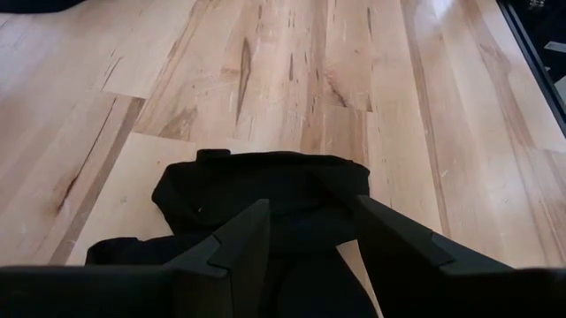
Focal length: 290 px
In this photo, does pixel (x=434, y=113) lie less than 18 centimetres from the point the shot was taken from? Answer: Nope.
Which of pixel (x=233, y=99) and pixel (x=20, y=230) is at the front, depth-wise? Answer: Pixel (x=20, y=230).
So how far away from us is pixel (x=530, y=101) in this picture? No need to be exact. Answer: 28 centimetres.
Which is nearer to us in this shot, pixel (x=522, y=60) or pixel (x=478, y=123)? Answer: Pixel (x=478, y=123).
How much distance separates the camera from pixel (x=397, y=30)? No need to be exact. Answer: 31 centimetres.
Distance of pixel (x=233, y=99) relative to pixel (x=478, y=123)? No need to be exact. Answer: 22 centimetres.
